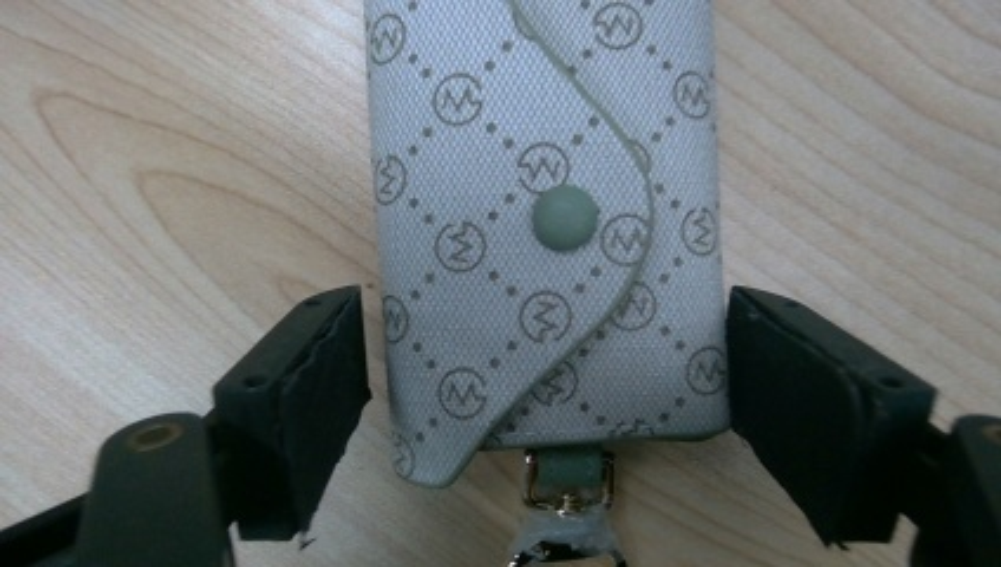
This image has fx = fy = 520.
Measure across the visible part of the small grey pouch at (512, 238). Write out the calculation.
Physical span ≈ 6.0 cm
Edges: (380, 244), (717, 230)
Span in the image = √((717 - 380)² + (244 - 230)²) = 337 px
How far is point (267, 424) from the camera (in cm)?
6.2
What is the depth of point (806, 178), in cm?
10.8
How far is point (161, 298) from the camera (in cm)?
11.3
